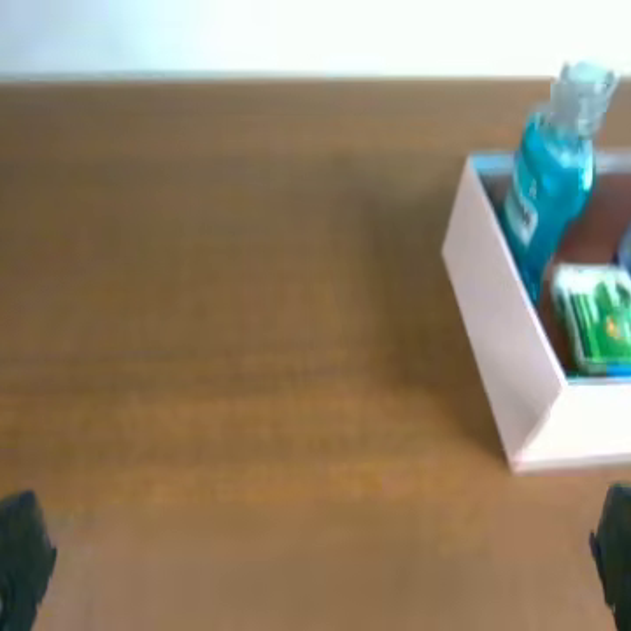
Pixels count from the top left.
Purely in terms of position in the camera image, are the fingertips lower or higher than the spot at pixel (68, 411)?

lower

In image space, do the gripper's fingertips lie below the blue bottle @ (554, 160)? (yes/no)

yes

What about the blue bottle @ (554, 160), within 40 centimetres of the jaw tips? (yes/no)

yes

